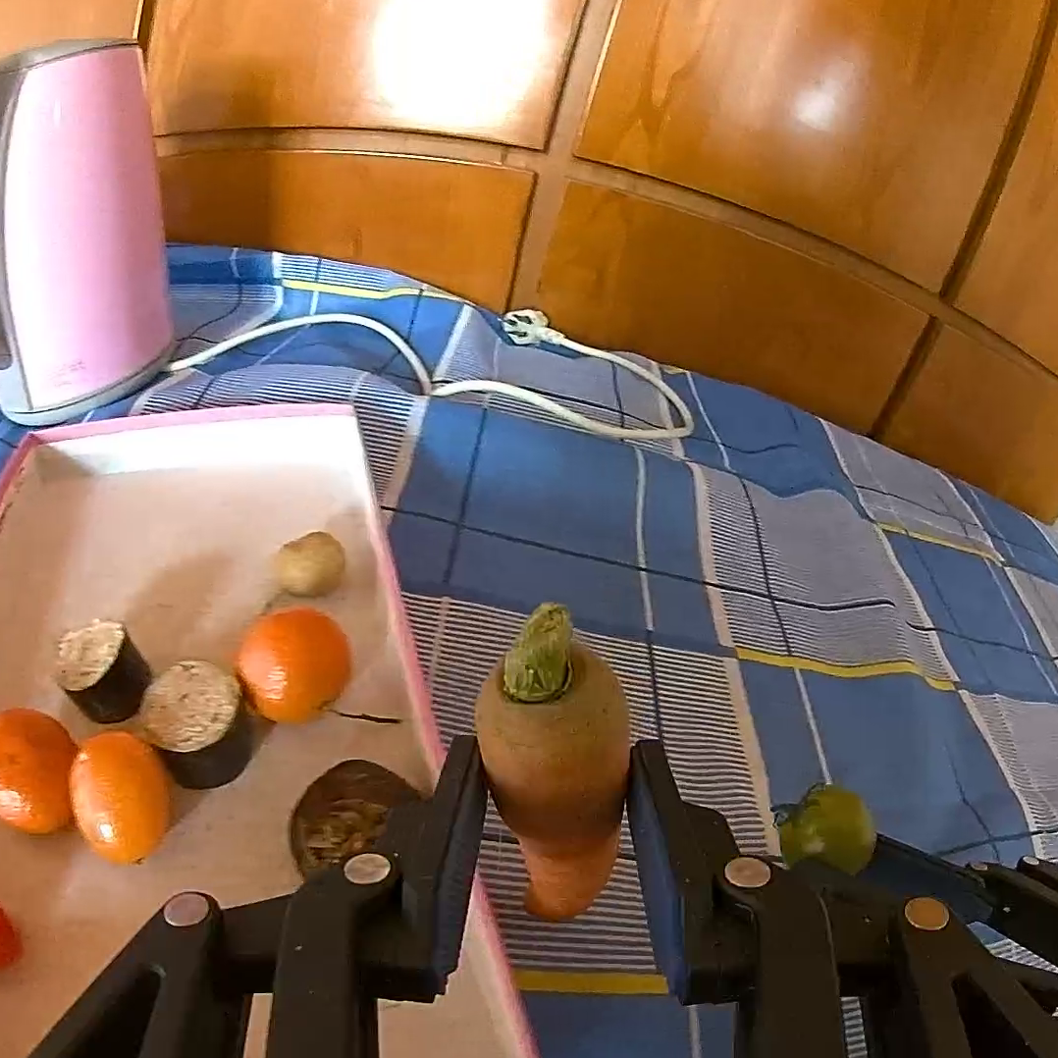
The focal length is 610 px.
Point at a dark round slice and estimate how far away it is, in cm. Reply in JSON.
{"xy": [348, 811], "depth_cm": 15.5}
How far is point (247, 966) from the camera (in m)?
0.06
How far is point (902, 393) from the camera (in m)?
0.52
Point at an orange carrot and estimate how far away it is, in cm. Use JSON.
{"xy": [555, 747], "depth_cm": 10.0}
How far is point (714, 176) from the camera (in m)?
0.39
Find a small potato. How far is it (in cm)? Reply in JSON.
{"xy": [311, 562], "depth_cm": 22.2}
